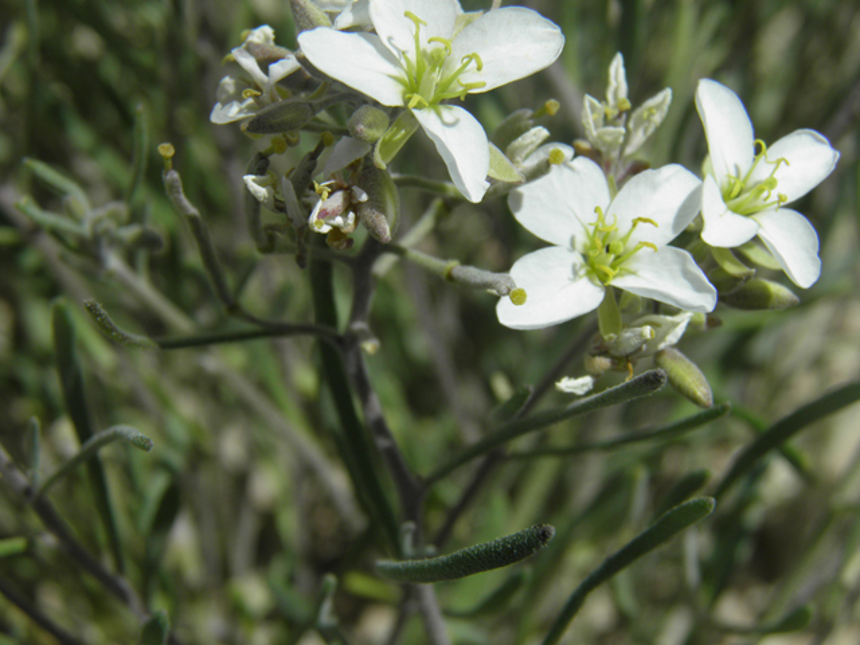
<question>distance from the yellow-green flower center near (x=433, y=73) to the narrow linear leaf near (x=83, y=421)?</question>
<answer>4.8 cm</answer>
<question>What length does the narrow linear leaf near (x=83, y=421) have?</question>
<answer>2.6 cm</answer>
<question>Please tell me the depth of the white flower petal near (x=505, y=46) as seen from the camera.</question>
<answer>8.5 cm</answer>
